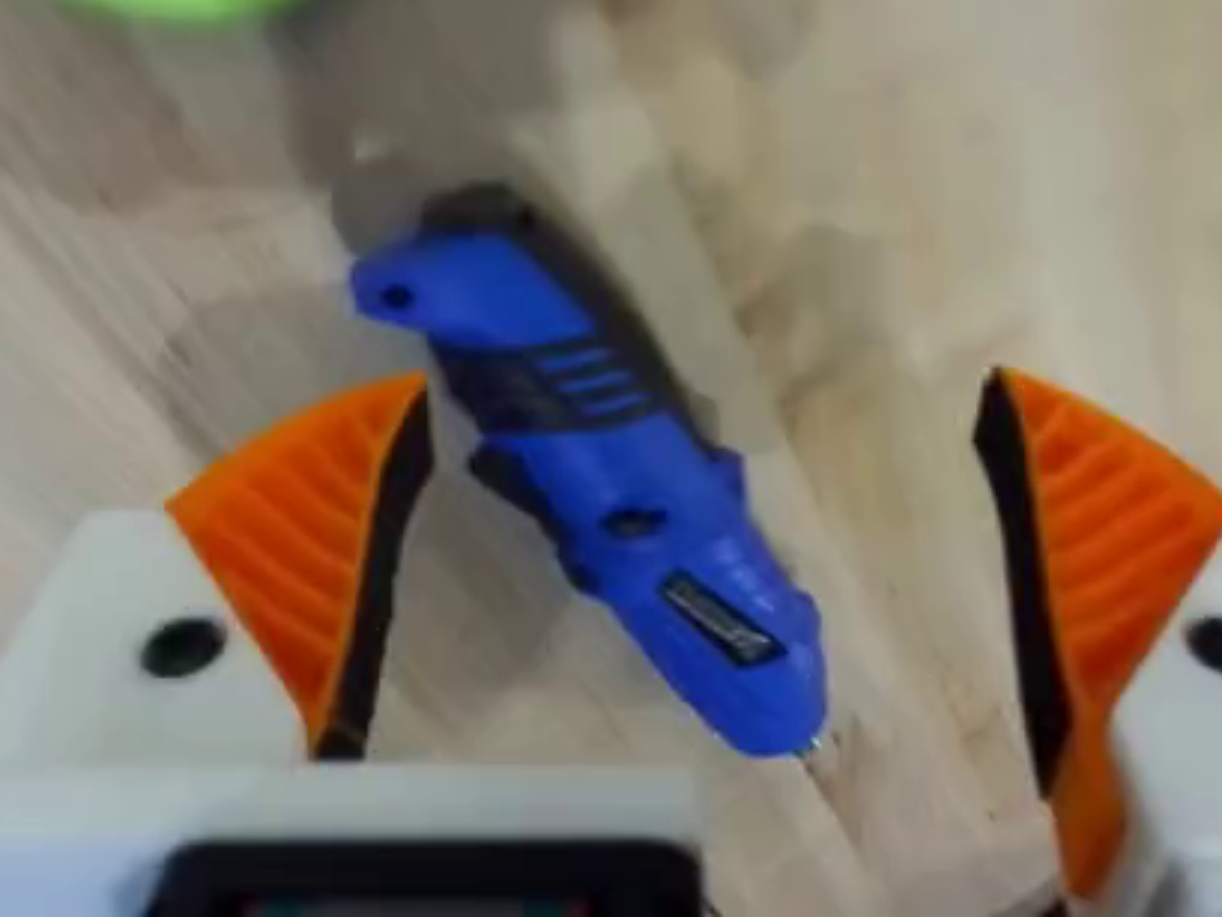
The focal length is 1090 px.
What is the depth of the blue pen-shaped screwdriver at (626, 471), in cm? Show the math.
True size ≈ 4.8 cm
Edge pixels: (544, 531), (696, 421)
Size in pixels = sqrt((696 - 544)^2 + (531 - 421)^2) = 188 px
Distance = focal length * true size / size in pixels = 1090 * 4.8 / 188 = 27.8 cm
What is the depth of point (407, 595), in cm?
30.8
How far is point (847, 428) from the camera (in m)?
0.343
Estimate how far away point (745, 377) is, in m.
0.319
